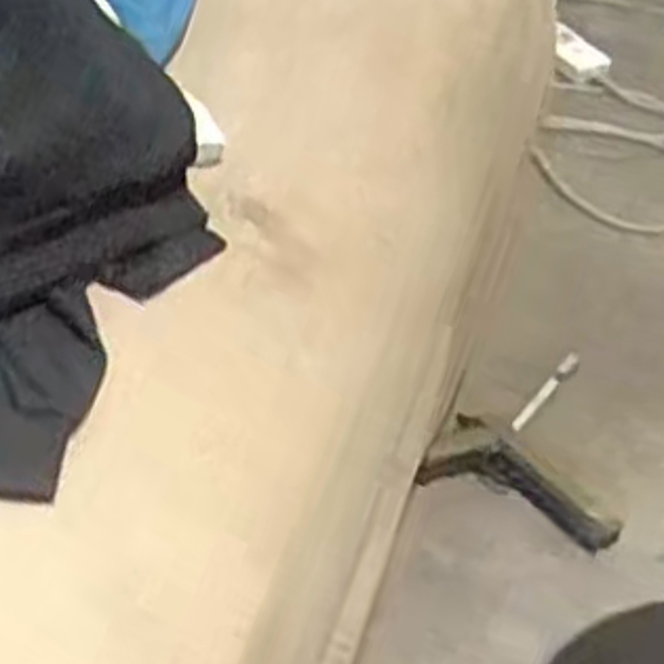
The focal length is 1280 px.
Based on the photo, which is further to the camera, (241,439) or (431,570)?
(431,570)

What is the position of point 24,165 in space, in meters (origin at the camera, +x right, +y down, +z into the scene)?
(-0.191, -0.103, 0.777)

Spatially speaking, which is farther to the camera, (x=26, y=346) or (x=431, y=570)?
(x=431, y=570)

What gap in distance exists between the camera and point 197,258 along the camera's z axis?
808 millimetres

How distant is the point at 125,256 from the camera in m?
0.799

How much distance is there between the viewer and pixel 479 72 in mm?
964

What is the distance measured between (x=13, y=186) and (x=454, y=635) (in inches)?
19.87

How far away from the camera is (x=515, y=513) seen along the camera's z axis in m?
1.081

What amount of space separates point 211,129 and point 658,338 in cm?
53.1

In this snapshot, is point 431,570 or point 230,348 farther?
point 431,570

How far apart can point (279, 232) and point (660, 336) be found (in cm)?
50.6

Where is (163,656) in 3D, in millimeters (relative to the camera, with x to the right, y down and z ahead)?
(-82, 157, 624)

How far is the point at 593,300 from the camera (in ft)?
4.040

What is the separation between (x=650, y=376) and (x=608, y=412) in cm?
6.1

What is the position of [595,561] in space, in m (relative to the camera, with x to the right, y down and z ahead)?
(0.208, 0.183, 1.069)

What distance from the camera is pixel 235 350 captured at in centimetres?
76.1

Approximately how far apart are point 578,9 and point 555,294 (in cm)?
31.9

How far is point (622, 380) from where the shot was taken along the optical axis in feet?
3.787

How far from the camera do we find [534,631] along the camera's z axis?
41.03 inches

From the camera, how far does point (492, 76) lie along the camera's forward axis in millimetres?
961

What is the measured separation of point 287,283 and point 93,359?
0.136 metres
